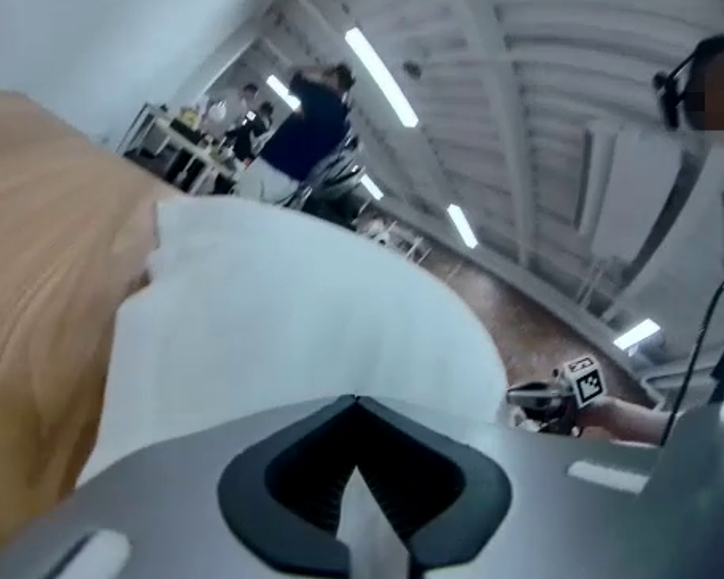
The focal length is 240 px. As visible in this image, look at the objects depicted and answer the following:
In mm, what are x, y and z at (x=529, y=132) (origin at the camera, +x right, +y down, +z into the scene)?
(1745, -1606, 1939)

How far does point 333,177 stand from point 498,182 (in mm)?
2871

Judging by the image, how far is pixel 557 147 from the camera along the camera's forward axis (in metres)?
1.805

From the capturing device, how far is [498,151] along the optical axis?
100.90 inches

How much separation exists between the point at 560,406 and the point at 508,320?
4.654 metres

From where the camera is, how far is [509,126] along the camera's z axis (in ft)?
5.832

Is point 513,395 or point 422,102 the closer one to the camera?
point 513,395

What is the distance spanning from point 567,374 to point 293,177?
5.055 feet

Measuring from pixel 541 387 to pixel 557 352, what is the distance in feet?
15.214

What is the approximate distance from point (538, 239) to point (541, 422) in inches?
163.41

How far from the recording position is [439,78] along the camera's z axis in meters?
2.120

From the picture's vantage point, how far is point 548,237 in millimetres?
3213

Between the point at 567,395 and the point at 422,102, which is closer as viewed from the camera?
the point at 567,395

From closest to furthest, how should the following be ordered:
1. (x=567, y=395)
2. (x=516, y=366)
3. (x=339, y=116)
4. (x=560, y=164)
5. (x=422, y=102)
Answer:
(x=567, y=395) → (x=339, y=116) → (x=560, y=164) → (x=422, y=102) → (x=516, y=366)

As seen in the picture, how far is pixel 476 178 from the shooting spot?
11.363 ft

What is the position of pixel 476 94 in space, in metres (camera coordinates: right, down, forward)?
(1.240, -2.064, 1.998)

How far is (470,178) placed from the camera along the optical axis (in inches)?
141.92

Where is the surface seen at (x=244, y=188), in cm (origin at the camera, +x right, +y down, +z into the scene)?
(-71.7, -61.8, 130.7)

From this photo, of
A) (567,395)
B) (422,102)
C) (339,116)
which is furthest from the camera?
(422,102)

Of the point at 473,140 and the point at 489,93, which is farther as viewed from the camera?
the point at 473,140

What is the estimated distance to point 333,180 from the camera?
1.501m

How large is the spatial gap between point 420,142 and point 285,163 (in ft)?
9.875

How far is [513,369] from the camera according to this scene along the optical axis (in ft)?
13.031
